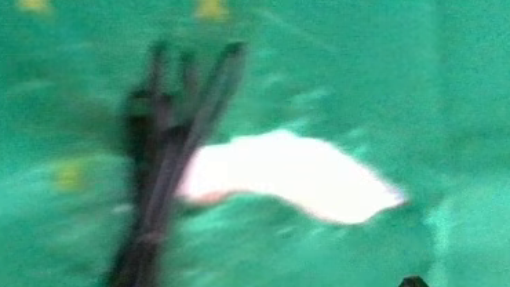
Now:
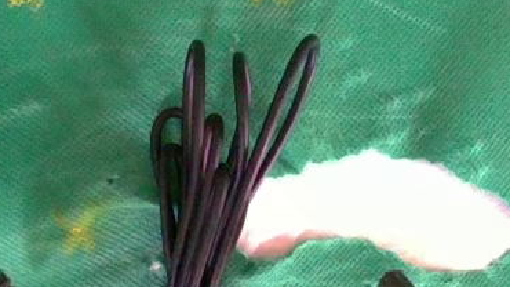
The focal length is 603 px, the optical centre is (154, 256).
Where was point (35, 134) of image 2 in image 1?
[36, 104]
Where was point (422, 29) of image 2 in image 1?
[318, 46]
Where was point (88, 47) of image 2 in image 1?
[78, 43]
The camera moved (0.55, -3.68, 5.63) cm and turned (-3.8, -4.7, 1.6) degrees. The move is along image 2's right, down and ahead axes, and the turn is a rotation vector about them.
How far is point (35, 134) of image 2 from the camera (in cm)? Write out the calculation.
In image 1: (36, 104)
Lens distortion: small
Corrected for the turn = (36, 104) rotated by (3.8, 4.7, -1.6) degrees = (80, 66)
Parallax in y = 66 - 134 = -68 px
Pixels from centre = 66 - 256 = -190 px
Depth = (focal length * move down - pixels from centre * move ahead) / parallax = (603 * (-3.68) - (-190) * 5.63) / (-68) = (-2219.04 - (-1069.7)) / (-68) = -1149.34 / (-68) = 16.9 cm
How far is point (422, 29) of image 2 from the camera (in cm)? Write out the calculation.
In image 1: (318, 46)
Lens distortion: small
Corrected for the turn = (318, 46) rotated by (3.8, 4.7, -1.6) degrees = (371, -12)
Parallax in x = 371 - 422 = -51 px
Pixels from centre = 371 - 154 = 217 px
Depth = (focal length * move right - pixels from centre * move ahead) / parallax = (603 * 0.55 - 217 * 5.63) / (-51) = (331.65 - 1221.71) / (-51) = -890.06 / (-51) = 17.5 cm
